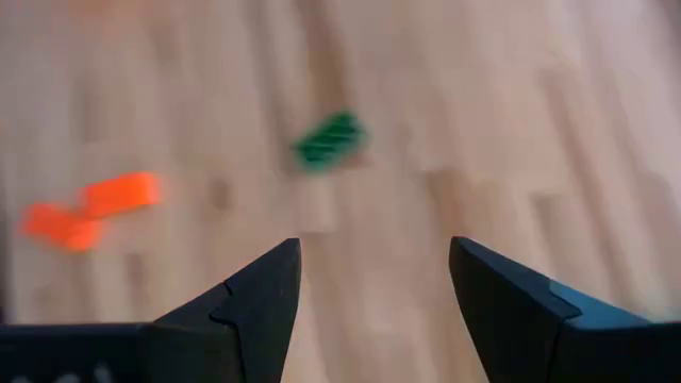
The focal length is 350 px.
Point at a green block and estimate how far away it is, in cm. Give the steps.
Location: (330, 144)
Edge pixels: (300, 163), (358, 123)
Span in the image = sqrt((358 - 300)^2 + (163 - 123)^2) = 70 px
Actual span: about 6.5 cm
Depth = focal length * actual span / span in the image = 350 * 6.5 / 70 = 32.5 cm
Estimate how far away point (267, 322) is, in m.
0.07
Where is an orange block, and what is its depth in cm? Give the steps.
Location: (129, 192)
Edge pixels: (116, 178), (124, 211)
Span in the image = sqrt((124 - 116)^2 + (211 - 178)^2) = 34 px
Actual span: about 3.4 cm
Depth = focal length * actual span / span in the image = 350 * 3.4 / 34 = 35.0 cm
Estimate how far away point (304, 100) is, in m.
0.34
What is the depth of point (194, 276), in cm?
34.1
